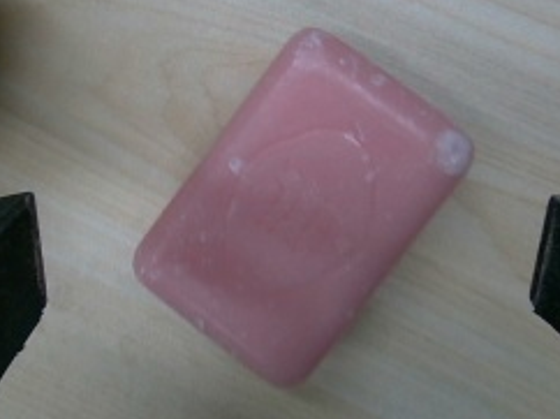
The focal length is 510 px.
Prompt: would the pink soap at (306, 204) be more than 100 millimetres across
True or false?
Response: False.

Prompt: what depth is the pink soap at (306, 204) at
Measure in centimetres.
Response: Roughly 11.8 centimetres from the viewpoint.

